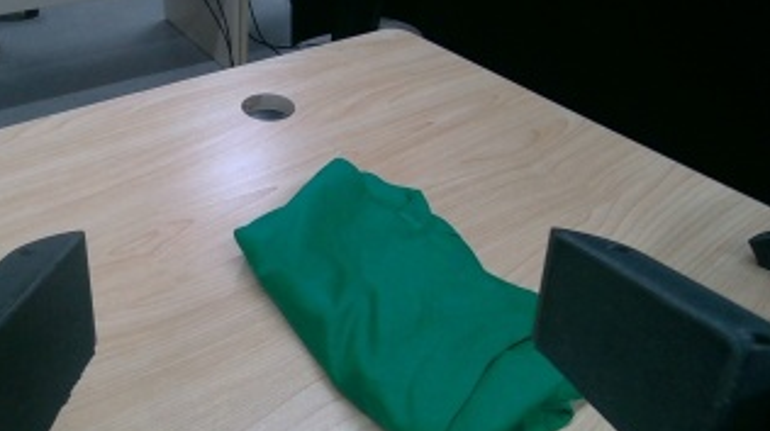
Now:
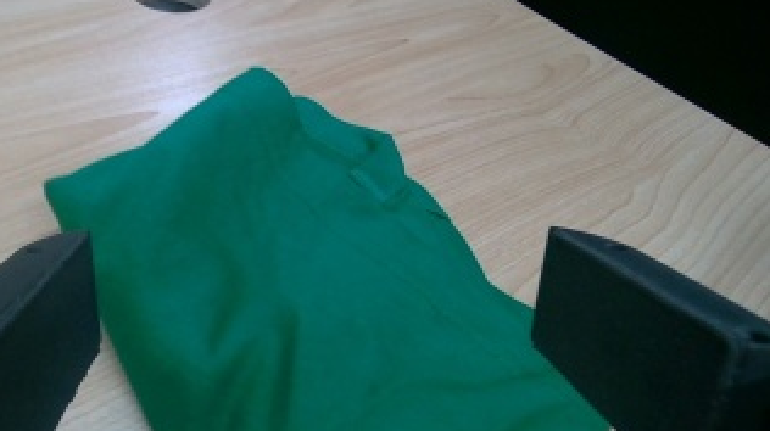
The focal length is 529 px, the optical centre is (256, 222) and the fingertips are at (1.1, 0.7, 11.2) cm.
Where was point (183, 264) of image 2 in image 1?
[314, 266]
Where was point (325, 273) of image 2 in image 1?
[389, 269]
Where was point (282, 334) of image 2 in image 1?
[369, 298]
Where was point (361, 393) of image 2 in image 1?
[413, 322]
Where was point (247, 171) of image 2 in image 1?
[340, 217]
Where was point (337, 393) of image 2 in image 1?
[400, 323]
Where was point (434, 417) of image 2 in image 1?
[449, 329]
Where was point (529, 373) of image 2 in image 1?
[501, 310]
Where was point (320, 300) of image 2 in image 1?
[387, 282]
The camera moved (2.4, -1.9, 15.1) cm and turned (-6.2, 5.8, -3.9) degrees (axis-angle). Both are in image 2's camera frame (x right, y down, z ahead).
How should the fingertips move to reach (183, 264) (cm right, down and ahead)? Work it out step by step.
Same point in image 1: (314, 266)
Lens distortion: small
Corrected for the turn = (314, 266) rotated by (6.2, -5.8, 3.9) degrees = (259, 211)
Parallax in x = 259 - 183 = 76 px
Pixels from centre = 259 - 256 = 3 px
Depth = (focal length * move right - pixels from centre * move ahead) / parallax = (529 * 2.4 - 3 * 15.1) / 76 = (1269.6 - 45.3) / 76 = 1224.3 / 76 = 16.1 cm
Right of the camera = (x - centre x) * depth / focal length = (183 - 256) * 16.1 / 529 = -2.2 cm
Down from the camera = (y - centre y) * depth / focal length = (264 - 222) * 16.1 / 529 = 1.3 cm
Offset = (right, down, depth) - fingertips = (-2.2, 1.3, 16.1) - (1.1, 0.7, 11.2) = (-3.3, 0.6, 4.9) cm
Between the fingers? no
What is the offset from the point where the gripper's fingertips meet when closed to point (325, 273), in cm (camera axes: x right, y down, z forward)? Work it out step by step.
Same point in image 1: (389, 269)
Lens distortion: small
Corrected for the turn = (389, 269) rotated by (6.2, -5.8, 3.9) degrees = (331, 218)
Parallax in y = 218 - 273 = -55 px
Pixels from centre = 218 - 222 = -4 px
Depth = (focal length * move down - pixels from centre * move ahead) / parallax = (529 * (-1.9) - (-4) * 15.1) / (-55) = (-1005.1 - (-60.4)) / (-55) = -944.7 / (-55) = 17.2 cm
Right of the camera = (x - centre x) * depth / focal length = (325 - 256) * 17.2 / 529 = 2.2 cm
Down from the camera = (y - centre y) * depth / focal length = (273 - 222) * 17.2 / 529 = 1.7 cm
Offset = (right, down, depth) - fingertips = (2.2, 1.7, 17.2) - (1.1, 0.7, 11.2) = (1.1, 1.0, 6.0) cm
Between the fingers? no
